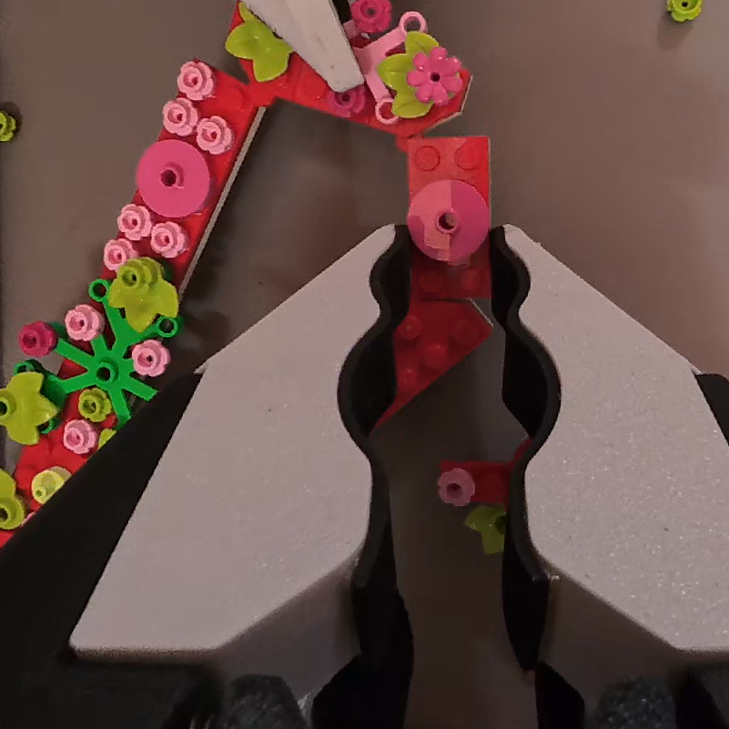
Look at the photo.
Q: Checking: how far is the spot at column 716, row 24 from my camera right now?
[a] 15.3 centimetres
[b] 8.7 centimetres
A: a
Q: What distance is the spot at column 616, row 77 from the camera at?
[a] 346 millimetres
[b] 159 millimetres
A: b
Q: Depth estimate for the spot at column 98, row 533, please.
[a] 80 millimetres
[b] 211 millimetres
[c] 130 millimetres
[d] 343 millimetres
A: a
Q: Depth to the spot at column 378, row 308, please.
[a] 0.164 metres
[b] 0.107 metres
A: b
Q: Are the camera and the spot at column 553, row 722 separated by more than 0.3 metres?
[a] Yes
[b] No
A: b
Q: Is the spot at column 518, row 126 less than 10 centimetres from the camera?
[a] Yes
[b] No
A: b
